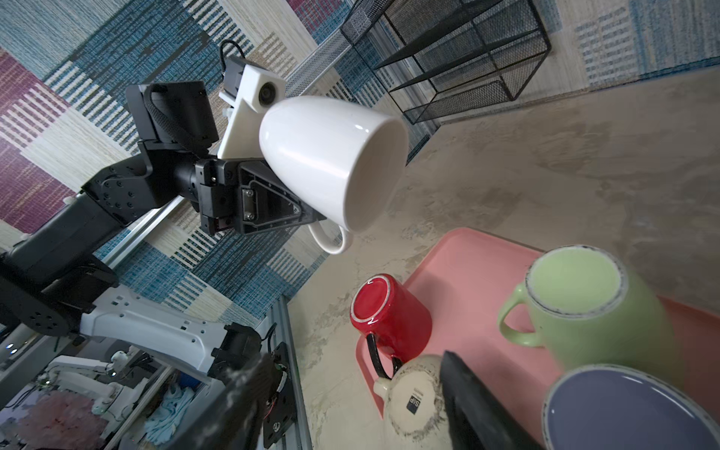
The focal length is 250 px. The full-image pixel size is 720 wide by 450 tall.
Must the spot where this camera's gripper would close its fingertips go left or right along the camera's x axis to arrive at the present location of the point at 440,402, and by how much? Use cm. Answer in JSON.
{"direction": "right", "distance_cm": 6.8}

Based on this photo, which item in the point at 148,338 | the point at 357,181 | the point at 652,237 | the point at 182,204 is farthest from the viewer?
the point at 182,204

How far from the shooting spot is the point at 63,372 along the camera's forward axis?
0.967m

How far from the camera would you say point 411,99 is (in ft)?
2.721

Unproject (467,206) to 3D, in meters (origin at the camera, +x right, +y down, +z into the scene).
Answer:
(0.208, -0.027, 0.471)

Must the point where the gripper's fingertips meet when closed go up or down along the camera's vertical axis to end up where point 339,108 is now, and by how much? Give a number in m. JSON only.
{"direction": "up", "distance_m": 0.122}

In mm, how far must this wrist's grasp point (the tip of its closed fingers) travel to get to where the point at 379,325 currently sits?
234

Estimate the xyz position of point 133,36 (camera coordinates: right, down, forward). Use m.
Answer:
(-0.504, -0.393, 0.572)

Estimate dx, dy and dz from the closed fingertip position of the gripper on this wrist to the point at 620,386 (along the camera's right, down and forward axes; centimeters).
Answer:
(15.1, 3.7, 4.9)

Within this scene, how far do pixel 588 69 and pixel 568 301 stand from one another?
492mm

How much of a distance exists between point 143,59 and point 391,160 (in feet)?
2.390

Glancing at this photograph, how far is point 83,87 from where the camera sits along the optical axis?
0.560 m

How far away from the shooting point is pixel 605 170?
0.329m

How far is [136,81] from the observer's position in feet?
1.933

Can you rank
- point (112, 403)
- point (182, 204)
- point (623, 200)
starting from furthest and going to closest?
point (112, 403) > point (182, 204) > point (623, 200)

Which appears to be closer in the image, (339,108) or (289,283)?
(339,108)

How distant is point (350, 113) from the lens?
0.165m

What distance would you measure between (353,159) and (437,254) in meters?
0.335

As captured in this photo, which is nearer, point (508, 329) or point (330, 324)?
point (508, 329)

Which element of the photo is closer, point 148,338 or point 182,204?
point 148,338

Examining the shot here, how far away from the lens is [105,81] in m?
0.571

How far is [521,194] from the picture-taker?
399 millimetres

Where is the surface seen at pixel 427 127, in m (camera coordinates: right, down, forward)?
(0.248, -0.305, 0.876)

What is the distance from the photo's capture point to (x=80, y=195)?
0.945 feet

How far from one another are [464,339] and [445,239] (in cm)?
16.7

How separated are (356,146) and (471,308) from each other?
280 mm

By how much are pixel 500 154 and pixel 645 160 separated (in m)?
0.217
